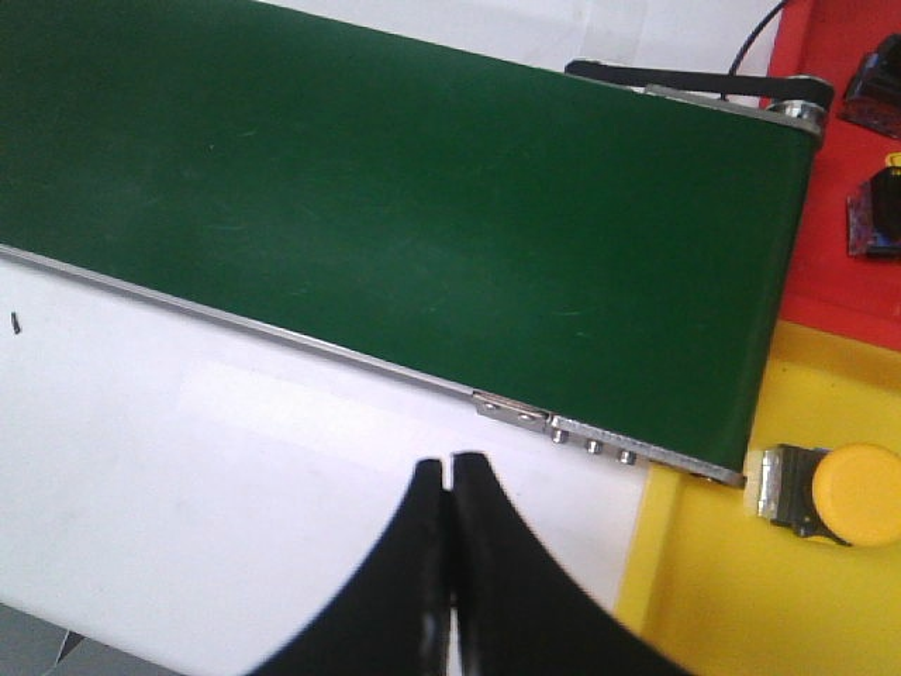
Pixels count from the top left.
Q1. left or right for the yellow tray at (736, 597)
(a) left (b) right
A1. (b)

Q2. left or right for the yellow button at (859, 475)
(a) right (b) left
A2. (a)

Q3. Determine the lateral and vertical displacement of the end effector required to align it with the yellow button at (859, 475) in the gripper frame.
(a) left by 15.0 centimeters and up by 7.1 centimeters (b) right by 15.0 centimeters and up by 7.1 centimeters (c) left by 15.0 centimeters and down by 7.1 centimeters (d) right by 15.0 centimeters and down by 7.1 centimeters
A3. (d)

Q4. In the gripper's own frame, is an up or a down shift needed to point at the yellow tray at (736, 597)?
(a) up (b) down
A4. (b)

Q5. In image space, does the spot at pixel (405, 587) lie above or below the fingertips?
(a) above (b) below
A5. (b)

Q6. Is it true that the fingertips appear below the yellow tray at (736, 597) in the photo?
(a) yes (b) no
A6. (b)

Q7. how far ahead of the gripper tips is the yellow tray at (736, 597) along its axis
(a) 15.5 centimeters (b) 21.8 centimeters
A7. (a)

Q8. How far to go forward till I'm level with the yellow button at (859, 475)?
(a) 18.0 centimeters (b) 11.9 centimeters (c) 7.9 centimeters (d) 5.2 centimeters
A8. (b)

